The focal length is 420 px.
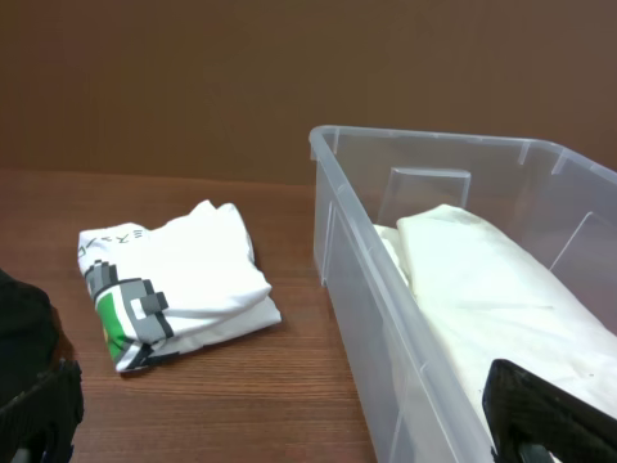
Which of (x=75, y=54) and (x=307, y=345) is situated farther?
(x=75, y=54)

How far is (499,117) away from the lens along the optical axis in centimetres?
60.1

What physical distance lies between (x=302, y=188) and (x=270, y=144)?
0.08 metres

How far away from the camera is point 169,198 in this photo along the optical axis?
1.767 feet

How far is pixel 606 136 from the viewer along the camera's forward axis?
0.63 meters

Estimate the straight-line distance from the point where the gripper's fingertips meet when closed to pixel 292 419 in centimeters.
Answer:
20.8

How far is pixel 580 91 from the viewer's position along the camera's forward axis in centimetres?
59.2

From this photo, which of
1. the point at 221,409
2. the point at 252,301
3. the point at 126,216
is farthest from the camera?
the point at 126,216

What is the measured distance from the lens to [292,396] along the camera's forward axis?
297 millimetres

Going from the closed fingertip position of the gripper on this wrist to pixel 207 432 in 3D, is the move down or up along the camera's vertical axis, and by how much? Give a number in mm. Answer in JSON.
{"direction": "down", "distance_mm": 96}

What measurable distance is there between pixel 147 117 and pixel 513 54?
49.1 cm

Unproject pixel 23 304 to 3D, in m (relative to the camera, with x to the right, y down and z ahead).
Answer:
(-0.204, 0.052, 0.286)

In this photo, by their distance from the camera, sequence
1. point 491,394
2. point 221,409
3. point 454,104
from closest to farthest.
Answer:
point 491,394 → point 221,409 → point 454,104

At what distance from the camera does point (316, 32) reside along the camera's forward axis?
0.52 meters

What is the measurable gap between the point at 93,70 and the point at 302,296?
39.4 centimetres

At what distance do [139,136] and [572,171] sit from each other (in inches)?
20.42

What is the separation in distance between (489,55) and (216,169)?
1.299 ft

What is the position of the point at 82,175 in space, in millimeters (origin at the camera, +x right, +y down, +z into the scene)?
(-319, -79, 572)

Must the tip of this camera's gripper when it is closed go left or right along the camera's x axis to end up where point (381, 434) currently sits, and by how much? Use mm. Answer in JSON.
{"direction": "right", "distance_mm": 50}

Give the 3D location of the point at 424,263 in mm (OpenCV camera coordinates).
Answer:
(101, 28, 372)

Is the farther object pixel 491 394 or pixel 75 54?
pixel 75 54

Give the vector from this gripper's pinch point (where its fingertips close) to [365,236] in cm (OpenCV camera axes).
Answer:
(3.8, -3.1, 14.5)

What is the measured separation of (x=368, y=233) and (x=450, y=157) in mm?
253

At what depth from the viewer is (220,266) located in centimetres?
35.7

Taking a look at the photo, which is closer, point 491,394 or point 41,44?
point 491,394

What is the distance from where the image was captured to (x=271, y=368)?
316 mm

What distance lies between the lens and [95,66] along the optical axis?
0.51m
